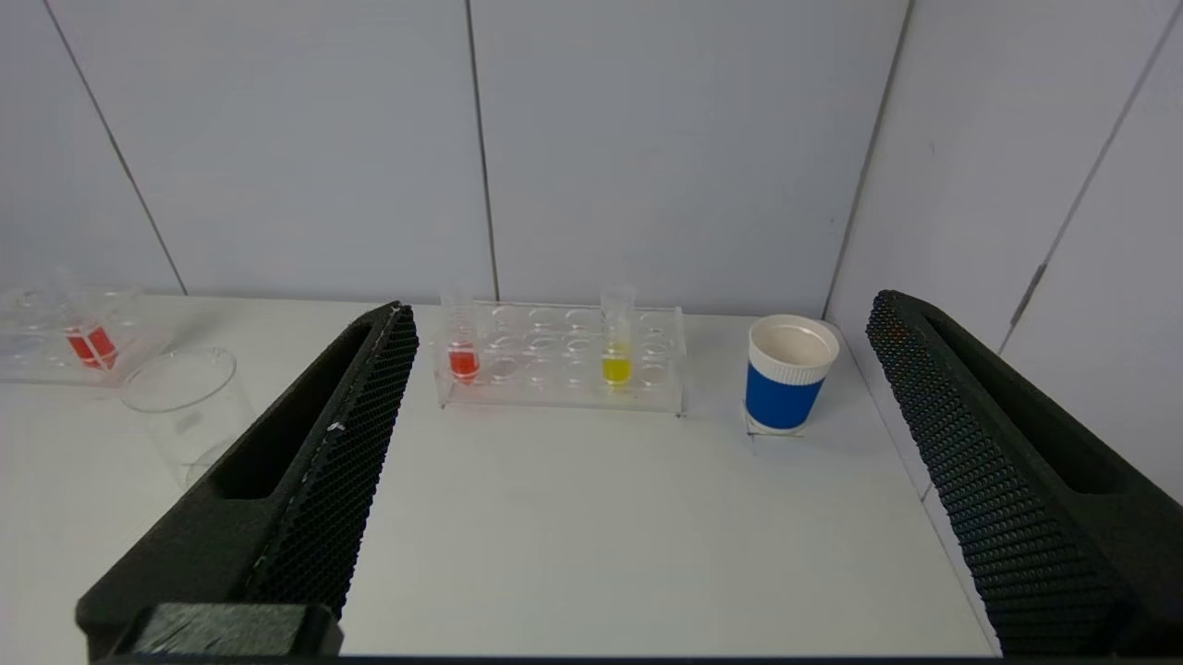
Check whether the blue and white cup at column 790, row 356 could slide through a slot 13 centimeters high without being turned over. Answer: Yes
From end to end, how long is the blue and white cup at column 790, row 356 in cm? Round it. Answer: 11 centimeters
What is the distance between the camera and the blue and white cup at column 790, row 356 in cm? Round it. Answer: 54 centimeters
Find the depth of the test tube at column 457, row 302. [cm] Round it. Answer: 65 centimeters
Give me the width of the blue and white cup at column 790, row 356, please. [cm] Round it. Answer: 6 centimeters
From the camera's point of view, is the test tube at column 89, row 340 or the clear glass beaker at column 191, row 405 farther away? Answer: The test tube
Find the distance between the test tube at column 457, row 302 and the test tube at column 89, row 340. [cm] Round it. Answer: 35 centimeters
